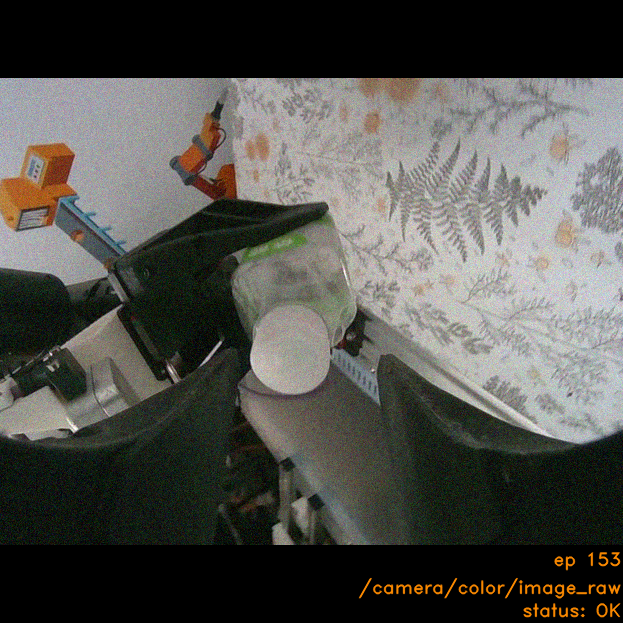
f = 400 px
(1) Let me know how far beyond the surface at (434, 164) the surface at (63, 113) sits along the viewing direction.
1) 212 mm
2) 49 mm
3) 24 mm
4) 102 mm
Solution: 1
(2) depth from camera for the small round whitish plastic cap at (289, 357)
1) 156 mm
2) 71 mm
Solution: 1
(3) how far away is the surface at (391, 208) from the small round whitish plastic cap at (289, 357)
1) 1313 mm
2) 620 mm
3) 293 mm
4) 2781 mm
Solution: 3
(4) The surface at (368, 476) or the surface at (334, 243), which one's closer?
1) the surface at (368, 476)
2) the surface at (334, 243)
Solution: 2
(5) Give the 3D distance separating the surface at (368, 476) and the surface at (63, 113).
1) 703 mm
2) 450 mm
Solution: 1
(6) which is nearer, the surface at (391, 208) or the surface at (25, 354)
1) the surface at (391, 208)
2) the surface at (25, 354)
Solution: 2
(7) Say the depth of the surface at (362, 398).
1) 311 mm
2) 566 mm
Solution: 2
